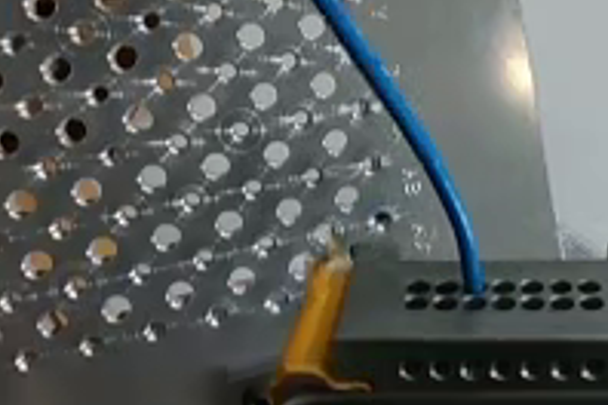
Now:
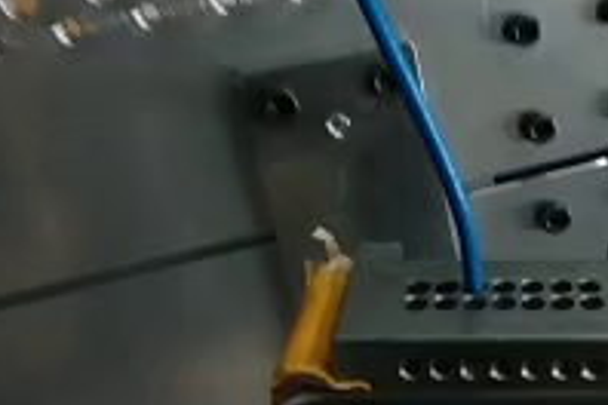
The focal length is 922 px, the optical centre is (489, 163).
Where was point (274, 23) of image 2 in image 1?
[258, 330]
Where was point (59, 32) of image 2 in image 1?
[84, 346]
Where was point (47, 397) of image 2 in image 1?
out of view
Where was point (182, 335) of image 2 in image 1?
out of view
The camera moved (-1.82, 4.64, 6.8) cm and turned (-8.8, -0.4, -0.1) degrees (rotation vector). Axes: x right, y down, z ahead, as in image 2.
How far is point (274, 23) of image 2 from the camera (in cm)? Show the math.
Match in image 1: (258, 330)
Lens distortion: small
Without the rotation = (258, 330) rotated by (8.8, 0.4, 0.1) degrees = (268, 186)
Parallax in y = 186 - 23 = 163 px
Pixels from centre = 186 - 163 = 23 px
Depth = (focal length × move down - pixels from centre × move ahead) / parallax = (922 × 4.64 - 23 × 6.8) / 163 = (4278.08 - 156.4) / 163 = 4121.68 / 163 = 25.3 cm
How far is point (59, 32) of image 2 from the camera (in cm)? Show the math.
Match in image 1: (84, 346)
Lens distortion: small
Without the rotation = (84, 346) rotated by (8.8, 0.4, 0.1) degrees = (99, 201)
Parallax in y = 201 - 32 = 169 px
Pixels from centre = 201 - 163 = 38 px
Depth = (focal length × move down - pixels from centre × move ahead) / parallax = (922 × 4.64 - 38 × 6.8) / 169 = (4278.08 - 258.4) / 169 = 4019.68 / 169 = 23.8 cm
